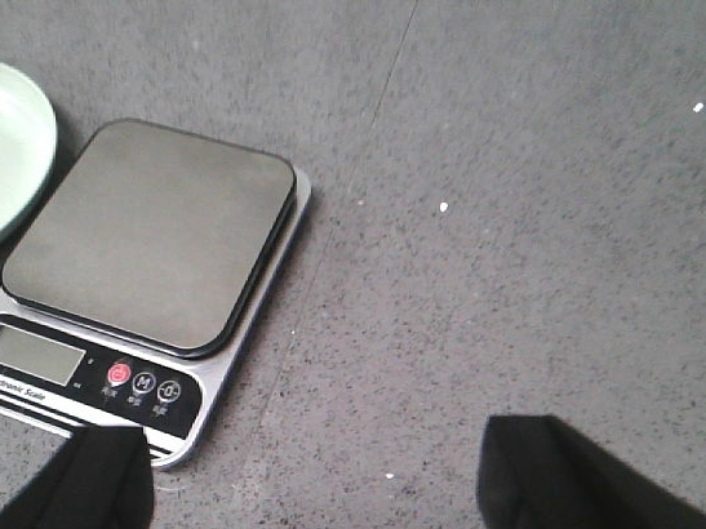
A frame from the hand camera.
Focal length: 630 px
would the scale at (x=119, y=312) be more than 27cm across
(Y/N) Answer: N
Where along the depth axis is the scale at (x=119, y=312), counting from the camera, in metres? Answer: 0.339m
